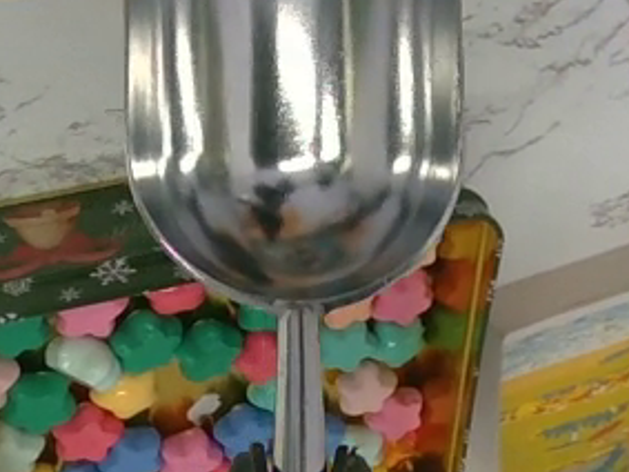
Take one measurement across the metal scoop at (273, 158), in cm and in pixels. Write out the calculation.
Real size ≈ 4.8 cm
Edges: (130, 161), (457, 156)
Apparent size = √((457 − 130)² + (161 − 156)²) = 327 px
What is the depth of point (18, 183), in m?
0.250
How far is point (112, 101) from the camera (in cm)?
24.4
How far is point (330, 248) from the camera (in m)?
0.126
